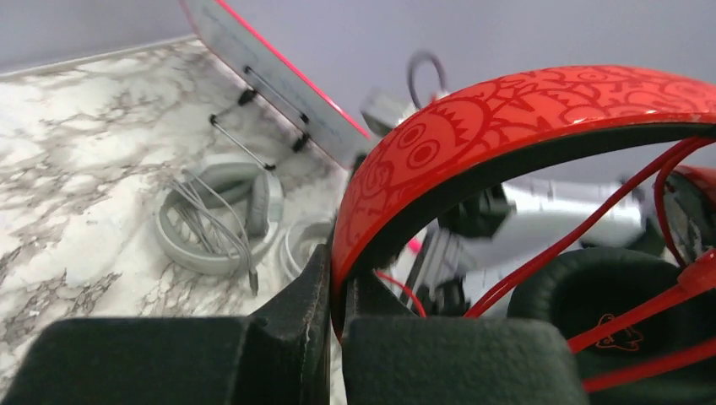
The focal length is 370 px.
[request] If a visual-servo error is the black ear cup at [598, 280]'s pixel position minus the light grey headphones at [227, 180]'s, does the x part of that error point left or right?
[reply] Right
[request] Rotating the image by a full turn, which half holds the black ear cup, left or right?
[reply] Right
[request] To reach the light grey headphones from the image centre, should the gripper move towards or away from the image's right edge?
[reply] Away from
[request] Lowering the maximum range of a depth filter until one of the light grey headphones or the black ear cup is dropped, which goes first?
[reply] The light grey headphones
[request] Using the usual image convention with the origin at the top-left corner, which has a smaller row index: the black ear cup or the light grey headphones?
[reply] The light grey headphones
